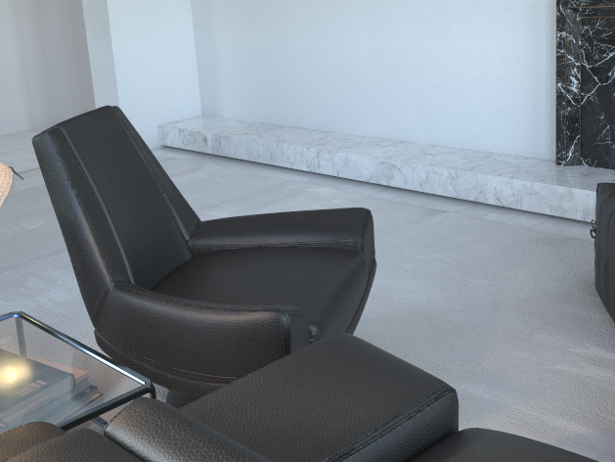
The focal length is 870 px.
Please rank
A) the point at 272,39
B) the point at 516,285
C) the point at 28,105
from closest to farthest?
the point at 516,285 → the point at 272,39 → the point at 28,105

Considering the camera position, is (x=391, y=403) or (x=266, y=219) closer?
(x=391, y=403)

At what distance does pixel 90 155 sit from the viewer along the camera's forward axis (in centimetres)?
230

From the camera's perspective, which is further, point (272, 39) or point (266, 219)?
point (272, 39)

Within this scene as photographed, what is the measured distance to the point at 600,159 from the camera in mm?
3965

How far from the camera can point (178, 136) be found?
561cm

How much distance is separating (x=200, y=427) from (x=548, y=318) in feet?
6.43

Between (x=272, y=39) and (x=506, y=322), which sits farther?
(x=272, y=39)

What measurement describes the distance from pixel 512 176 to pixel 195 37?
9.04 ft

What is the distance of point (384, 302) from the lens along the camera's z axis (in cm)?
305

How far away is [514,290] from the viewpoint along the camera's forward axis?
3.10 metres

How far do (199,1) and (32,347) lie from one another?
4199 millimetres

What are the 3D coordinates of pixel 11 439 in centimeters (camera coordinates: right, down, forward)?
(-44, 31, 129)

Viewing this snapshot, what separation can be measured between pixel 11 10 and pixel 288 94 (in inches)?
103

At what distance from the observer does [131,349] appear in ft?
7.01

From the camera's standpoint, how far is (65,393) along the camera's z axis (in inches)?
66.7

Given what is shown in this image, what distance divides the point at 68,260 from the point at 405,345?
1628 mm

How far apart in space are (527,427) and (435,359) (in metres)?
0.43

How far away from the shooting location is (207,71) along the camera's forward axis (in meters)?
5.84

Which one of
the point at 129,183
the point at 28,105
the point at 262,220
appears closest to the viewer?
the point at 129,183

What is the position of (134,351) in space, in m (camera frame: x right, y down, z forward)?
(-0.43, 0.30, 2.13)

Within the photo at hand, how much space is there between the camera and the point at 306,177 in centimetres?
477

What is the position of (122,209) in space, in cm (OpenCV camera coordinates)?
(-51, -6, 235)
